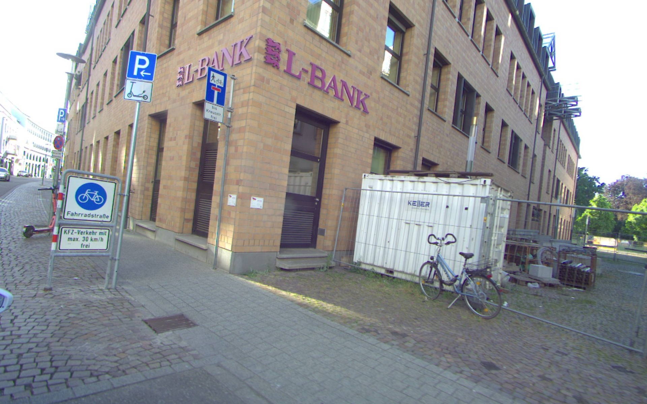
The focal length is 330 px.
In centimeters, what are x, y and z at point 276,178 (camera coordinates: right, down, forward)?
(-102, -66, 701)

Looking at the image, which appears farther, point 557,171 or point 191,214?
point 557,171

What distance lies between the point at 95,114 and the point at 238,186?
20828 mm

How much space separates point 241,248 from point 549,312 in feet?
19.6

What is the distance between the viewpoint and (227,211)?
22.1 ft

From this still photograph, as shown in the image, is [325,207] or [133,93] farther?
[325,207]

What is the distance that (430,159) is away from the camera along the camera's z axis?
12.0 m

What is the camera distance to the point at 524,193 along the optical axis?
23.9 m

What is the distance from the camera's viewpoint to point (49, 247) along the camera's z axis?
23.4 ft

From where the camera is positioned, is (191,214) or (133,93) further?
(191,214)

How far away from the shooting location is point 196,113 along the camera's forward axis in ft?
27.1

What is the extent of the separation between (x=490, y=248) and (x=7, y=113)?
102803mm

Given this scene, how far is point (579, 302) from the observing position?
25.1ft

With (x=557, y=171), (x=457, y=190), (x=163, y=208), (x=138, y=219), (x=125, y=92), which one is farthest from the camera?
(x=557, y=171)

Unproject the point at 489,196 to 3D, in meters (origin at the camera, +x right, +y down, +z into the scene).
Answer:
(3.24, -0.28, 6.55)

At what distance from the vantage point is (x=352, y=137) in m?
8.69

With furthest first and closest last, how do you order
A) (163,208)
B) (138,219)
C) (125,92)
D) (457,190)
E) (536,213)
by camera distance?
(536,213)
(138,219)
(163,208)
(457,190)
(125,92)

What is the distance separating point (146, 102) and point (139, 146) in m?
6.73

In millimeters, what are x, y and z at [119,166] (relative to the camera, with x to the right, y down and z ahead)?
(-8184, -1698, 13260)

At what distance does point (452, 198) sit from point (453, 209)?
0.72ft

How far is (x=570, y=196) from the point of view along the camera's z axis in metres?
45.3

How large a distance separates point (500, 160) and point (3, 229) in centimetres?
2097

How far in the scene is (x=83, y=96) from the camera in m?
28.5
